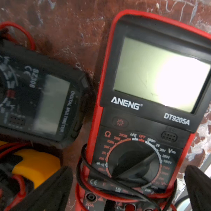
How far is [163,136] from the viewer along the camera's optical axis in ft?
0.289

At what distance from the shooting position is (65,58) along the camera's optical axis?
0.124 m

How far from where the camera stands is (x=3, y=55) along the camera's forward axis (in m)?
0.096

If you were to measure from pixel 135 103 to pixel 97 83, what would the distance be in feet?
0.169

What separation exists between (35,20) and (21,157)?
0.122 m

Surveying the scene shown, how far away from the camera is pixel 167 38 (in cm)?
7.0

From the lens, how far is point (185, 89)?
7.5 cm

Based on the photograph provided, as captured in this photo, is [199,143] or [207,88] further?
[199,143]

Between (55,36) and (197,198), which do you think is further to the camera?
(55,36)

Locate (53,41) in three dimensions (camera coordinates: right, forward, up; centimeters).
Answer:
(-4.7, 12.2, 5.6)

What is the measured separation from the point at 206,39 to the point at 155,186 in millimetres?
117

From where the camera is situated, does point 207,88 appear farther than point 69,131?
No

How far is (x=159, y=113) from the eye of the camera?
3.28 inches

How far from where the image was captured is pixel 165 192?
0.327ft

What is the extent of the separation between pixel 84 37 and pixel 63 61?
0.031 metres

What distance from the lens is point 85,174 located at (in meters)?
0.110

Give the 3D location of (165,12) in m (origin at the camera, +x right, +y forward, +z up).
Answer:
(0.051, 0.093, 0.074)
